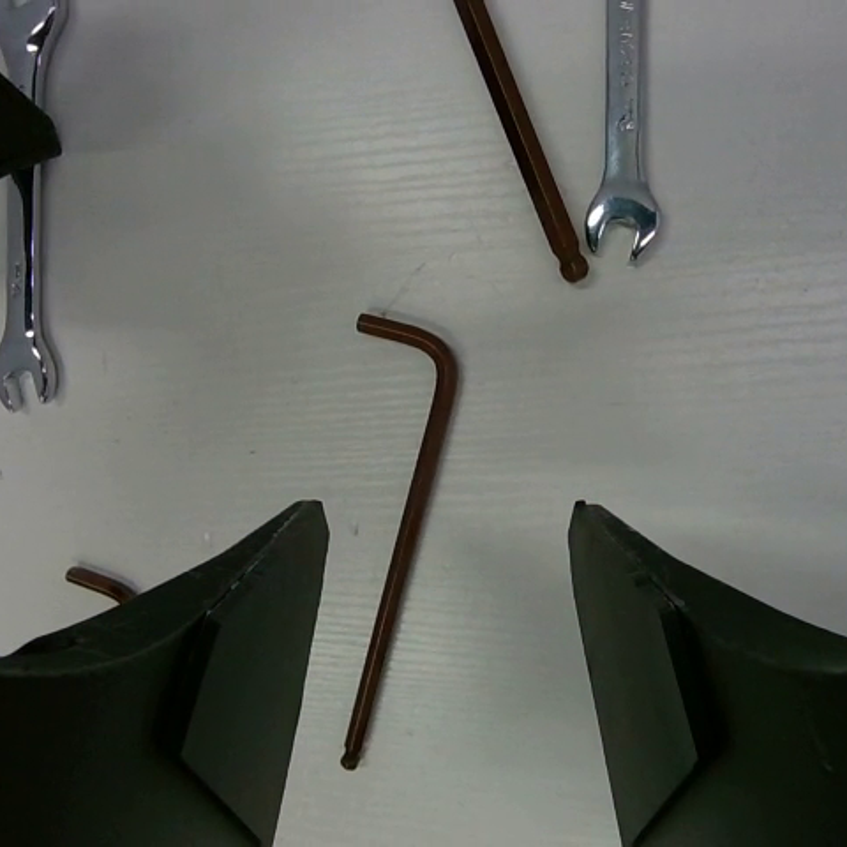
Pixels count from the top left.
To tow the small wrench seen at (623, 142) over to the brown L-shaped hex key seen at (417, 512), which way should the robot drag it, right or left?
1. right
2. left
2
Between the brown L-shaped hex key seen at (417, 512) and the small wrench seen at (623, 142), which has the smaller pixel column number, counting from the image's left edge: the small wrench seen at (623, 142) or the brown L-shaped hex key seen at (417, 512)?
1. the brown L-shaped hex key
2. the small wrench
1
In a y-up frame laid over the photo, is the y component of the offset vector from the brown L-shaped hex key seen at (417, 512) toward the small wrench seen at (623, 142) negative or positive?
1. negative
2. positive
2
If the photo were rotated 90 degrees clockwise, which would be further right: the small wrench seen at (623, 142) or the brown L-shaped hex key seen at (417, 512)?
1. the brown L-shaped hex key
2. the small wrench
2
